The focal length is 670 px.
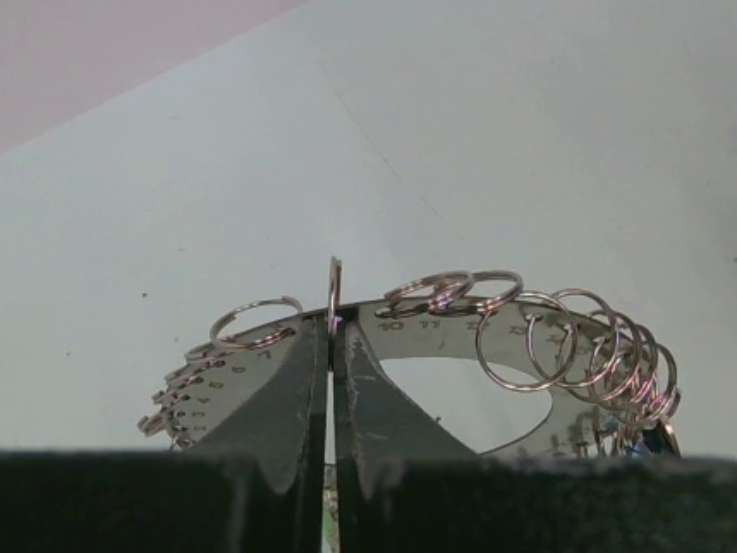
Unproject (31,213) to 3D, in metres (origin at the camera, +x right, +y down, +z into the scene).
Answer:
(-0.310, -0.058, 0.600)

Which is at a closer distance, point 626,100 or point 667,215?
point 667,215

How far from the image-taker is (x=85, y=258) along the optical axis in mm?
550

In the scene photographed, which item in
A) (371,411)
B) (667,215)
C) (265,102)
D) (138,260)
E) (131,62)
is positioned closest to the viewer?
(371,411)

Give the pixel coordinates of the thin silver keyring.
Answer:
[335,282]

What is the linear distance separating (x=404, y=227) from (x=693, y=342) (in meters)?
0.20

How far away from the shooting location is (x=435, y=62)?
22.23 inches

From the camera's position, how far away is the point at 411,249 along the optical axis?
0.47 m

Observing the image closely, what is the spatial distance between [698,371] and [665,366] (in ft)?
0.05

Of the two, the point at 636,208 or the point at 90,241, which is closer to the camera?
the point at 636,208

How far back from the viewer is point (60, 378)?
48.6 cm

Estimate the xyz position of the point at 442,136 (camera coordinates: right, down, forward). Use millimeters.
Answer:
(56, -108, 518)

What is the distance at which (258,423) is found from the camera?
88mm

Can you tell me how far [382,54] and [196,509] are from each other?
59.4 cm

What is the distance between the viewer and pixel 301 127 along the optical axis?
0.56 metres

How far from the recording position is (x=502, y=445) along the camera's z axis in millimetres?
376

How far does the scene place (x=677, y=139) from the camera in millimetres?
457

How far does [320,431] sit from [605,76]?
489mm
